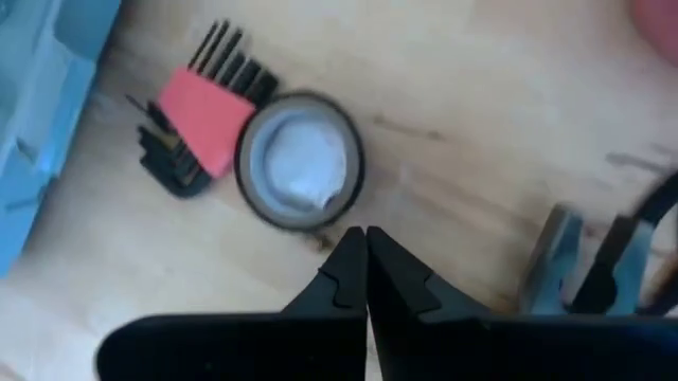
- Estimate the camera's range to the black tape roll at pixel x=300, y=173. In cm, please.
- About 11.5 centimetres
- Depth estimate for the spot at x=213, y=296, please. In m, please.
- About 0.139 metres
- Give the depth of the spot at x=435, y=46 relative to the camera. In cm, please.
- About 10.9 centimetres
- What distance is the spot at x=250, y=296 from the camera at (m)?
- About 0.135 metres
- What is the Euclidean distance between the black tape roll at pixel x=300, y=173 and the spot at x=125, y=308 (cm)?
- About 10.6 centimetres
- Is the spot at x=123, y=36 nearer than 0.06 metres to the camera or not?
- No
